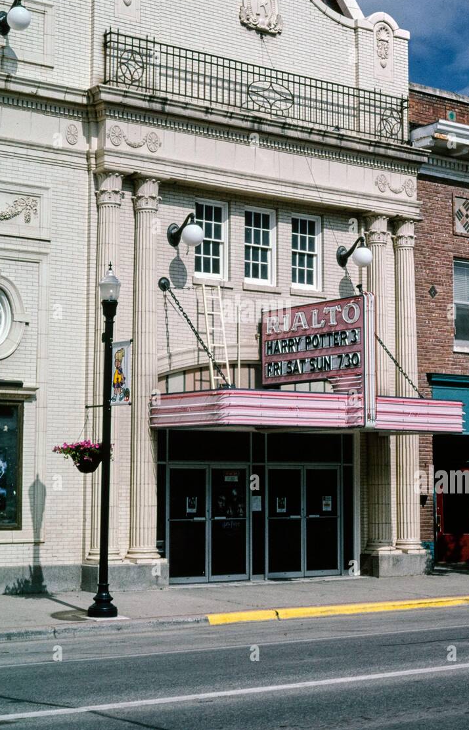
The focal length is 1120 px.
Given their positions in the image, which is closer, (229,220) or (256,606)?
(256,606)

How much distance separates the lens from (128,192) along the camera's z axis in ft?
67.7

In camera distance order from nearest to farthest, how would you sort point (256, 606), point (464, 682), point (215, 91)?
point (464, 682) < point (256, 606) < point (215, 91)

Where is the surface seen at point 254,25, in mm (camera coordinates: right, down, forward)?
(408, -6936, 22676)

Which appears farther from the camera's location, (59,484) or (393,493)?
(393,493)

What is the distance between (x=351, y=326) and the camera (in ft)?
63.6

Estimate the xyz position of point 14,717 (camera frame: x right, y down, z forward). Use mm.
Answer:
(-1707, 2733, 8746)

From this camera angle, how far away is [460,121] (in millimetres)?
26247

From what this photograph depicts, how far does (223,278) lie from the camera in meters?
21.8

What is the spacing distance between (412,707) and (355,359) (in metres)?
10.7

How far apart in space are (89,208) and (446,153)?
916 cm

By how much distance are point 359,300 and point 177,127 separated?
4944 mm

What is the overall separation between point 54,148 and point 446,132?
9499 millimetres

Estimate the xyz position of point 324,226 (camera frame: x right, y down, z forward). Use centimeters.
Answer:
(189, -290, 2331)

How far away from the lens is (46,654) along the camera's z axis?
13310mm

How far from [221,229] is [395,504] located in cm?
679

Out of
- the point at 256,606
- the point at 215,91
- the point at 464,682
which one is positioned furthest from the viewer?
the point at 215,91

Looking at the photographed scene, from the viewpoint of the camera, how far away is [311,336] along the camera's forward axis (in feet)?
67.0

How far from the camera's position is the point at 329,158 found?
23.0 meters

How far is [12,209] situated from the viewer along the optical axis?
19.4 meters

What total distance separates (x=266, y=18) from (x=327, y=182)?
3596 millimetres

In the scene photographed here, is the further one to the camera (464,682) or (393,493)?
(393,493)

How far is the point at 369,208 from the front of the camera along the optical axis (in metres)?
23.5
